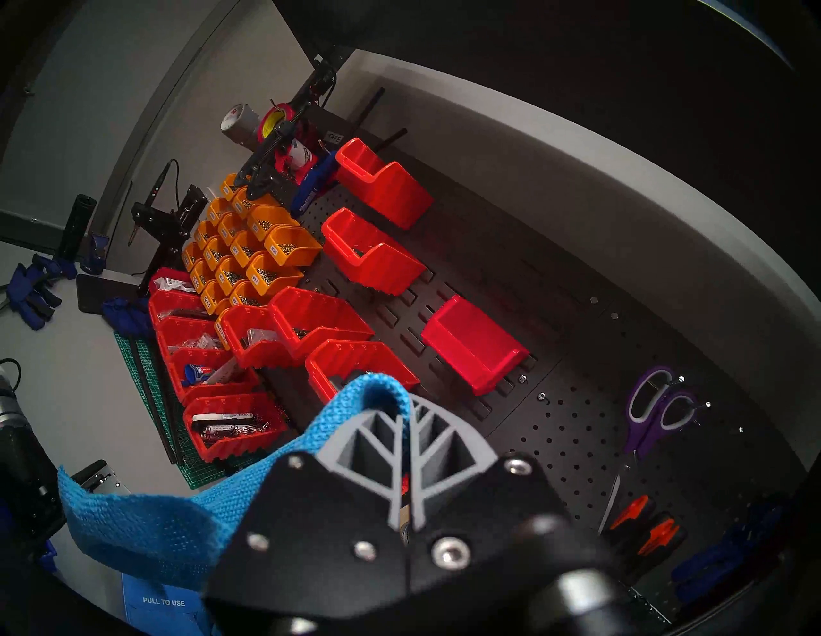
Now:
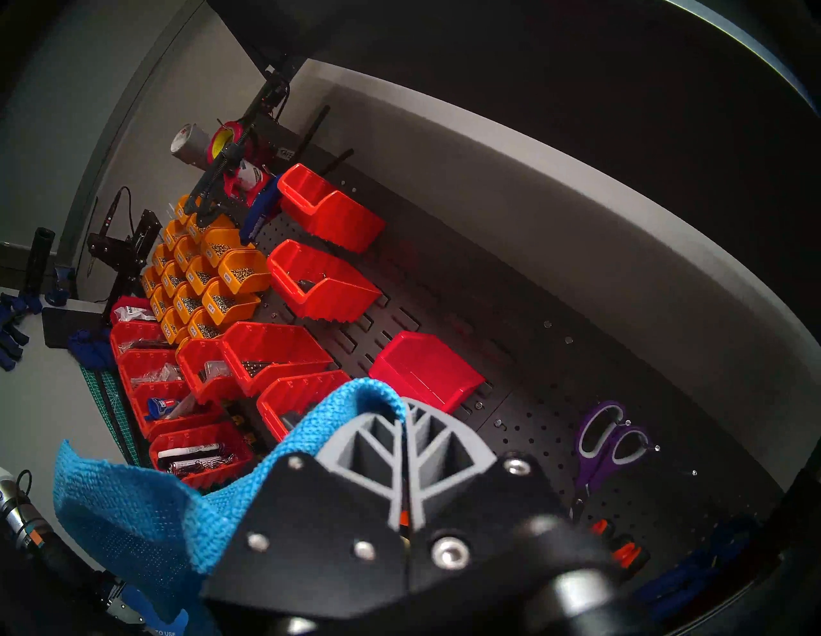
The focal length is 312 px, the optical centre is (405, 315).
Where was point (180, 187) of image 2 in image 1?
[224, 168]
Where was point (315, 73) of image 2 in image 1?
[360, 66]
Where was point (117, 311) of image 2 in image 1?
[157, 281]
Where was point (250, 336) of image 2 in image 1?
[299, 302]
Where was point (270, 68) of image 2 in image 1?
[318, 58]
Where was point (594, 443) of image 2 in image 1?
[643, 408]
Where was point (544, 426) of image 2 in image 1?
[587, 401]
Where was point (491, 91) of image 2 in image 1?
[544, 78]
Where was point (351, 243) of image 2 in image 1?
[400, 218]
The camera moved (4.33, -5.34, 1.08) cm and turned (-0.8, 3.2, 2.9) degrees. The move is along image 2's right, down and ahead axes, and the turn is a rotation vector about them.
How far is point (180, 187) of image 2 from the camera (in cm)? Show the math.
Same point in image 1: (224, 168)
Lens distortion: too large to triangulate
Estimated depth ~ 115.3 cm
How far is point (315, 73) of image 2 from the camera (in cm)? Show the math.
Same point in image 1: (360, 66)
Lens distortion: too large to triangulate
Estimated depth ~ 84.8 cm
